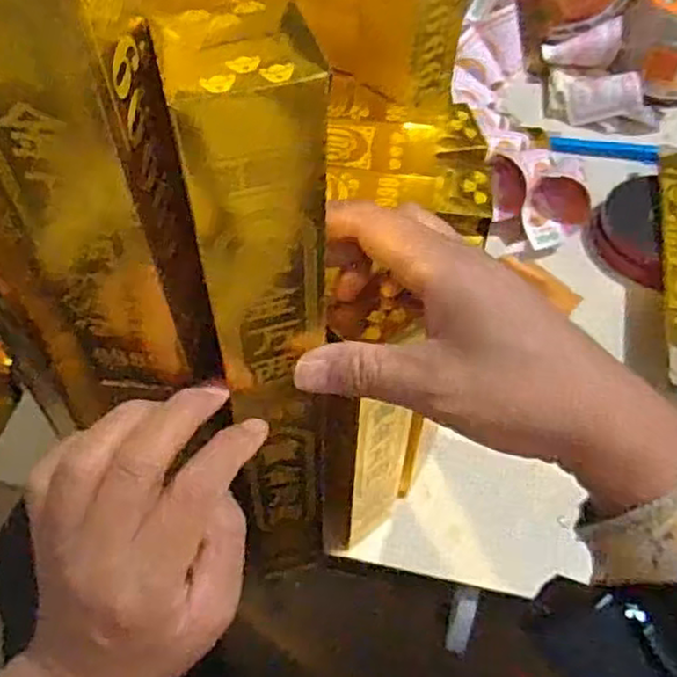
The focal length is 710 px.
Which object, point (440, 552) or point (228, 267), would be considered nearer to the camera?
point (228, 267)

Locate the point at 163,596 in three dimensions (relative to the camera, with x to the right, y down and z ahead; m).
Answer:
(-0.065, 0.095, 0.265)

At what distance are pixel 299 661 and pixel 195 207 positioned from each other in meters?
0.88

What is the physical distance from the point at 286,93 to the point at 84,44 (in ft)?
0.17

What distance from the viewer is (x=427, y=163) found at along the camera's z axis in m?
0.39

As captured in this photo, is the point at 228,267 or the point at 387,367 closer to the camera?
the point at 228,267

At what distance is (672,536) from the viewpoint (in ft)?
0.83

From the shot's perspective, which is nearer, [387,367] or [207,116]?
[207,116]

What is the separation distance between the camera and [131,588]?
0.26 m

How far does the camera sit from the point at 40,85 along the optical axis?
169mm

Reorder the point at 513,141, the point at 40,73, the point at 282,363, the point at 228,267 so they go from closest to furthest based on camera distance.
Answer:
the point at 40,73, the point at 228,267, the point at 282,363, the point at 513,141

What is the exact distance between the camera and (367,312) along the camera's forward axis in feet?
1.07

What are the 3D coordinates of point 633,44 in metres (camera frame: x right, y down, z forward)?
(0.320, -0.320, 0.759)

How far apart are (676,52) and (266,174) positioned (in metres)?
0.71

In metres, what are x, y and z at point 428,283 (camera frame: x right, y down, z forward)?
(0.034, -0.021, 0.271)

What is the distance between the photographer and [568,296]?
61.2 cm

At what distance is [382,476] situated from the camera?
43.9 centimetres

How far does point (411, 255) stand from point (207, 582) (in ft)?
0.51

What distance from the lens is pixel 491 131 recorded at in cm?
68.9

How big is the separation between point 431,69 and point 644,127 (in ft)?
1.45

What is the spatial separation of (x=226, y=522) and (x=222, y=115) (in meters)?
0.18

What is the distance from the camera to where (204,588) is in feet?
0.96

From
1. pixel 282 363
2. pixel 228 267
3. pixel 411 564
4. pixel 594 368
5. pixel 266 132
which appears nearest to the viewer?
pixel 266 132
